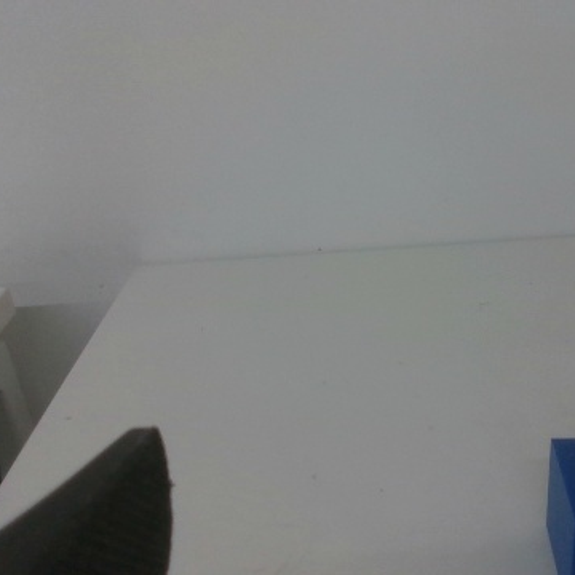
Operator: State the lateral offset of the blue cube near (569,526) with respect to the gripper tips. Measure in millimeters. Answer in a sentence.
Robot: Measured left/right from the fingertips, the blue cube near (569,526) sits 80 mm right.
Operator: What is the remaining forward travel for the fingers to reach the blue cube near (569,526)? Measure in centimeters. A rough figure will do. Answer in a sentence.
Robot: To be level with the blue cube near (569,526), the gripper must still advance 14 cm.
